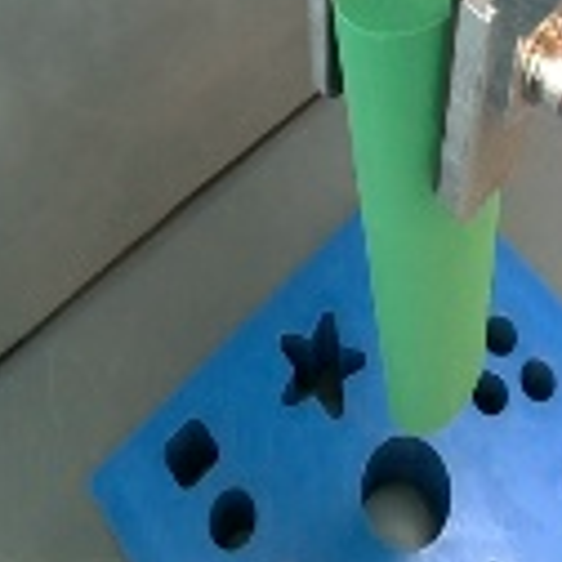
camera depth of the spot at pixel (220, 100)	0.47 m.
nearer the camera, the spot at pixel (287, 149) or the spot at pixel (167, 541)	The spot at pixel (167, 541).
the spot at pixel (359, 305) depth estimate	0.38 m.
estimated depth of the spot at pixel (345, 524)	0.33 m.
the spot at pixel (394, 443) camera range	0.35 m.
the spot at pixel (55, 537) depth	0.40 m.
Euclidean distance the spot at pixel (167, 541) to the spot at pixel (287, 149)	0.23 m.
